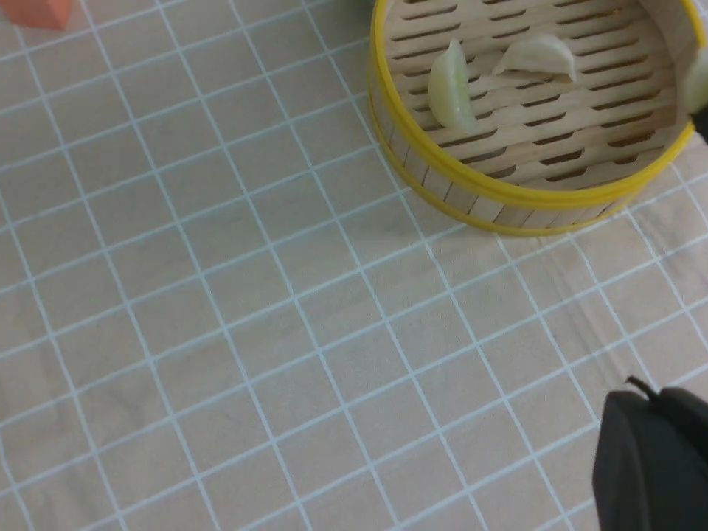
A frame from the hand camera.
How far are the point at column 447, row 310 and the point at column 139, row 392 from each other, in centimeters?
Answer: 20.4 centimeters.
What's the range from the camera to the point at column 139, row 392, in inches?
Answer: 16.6 inches.
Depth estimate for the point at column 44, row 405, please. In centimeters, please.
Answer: 41.7 centimeters.
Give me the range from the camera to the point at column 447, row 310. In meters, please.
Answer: 0.448 meters.
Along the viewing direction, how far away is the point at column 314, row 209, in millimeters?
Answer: 459 millimeters.
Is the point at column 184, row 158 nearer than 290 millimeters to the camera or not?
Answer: No.
